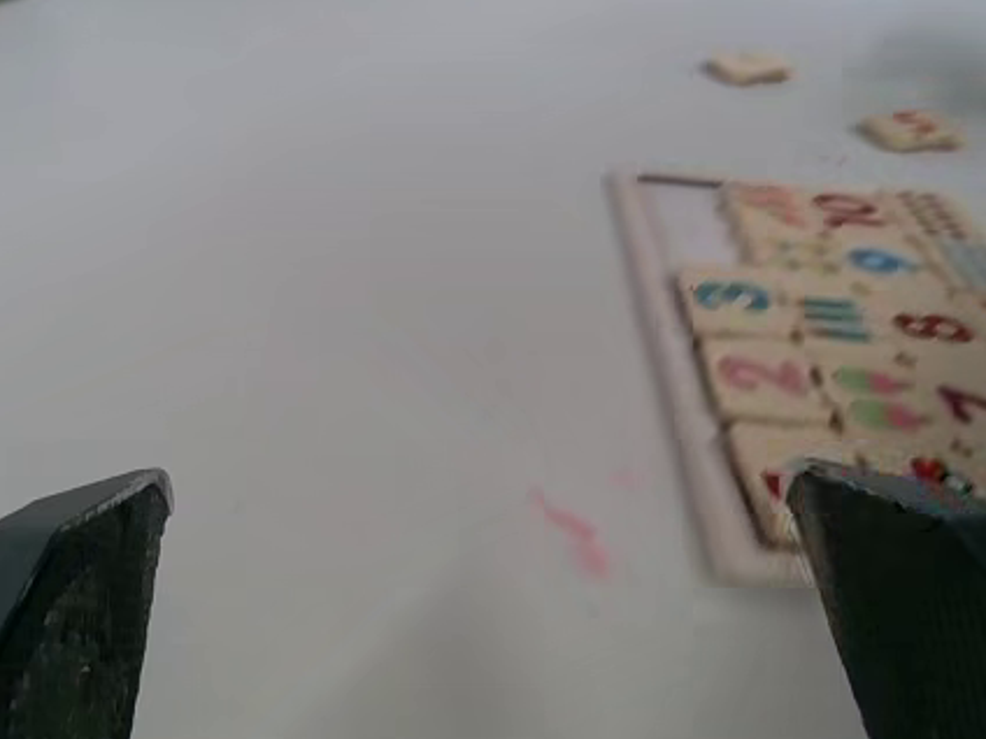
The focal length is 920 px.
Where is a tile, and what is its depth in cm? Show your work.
Location: (759, 379)
Edges: (706, 376), (815, 385)
Size in the image = sqrt((815 - 706)^2 + (385 - 376)^2) = 109 px
True size ≈ 2.8 cm
Distance from the camera = focal length * true size / size in the image = 920 * 2.8 / 109 = 23.6 cm
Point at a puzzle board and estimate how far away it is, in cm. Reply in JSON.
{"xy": [852, 326], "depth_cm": 25.4}
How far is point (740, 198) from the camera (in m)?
0.316
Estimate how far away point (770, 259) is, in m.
0.283
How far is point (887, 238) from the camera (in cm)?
29.8
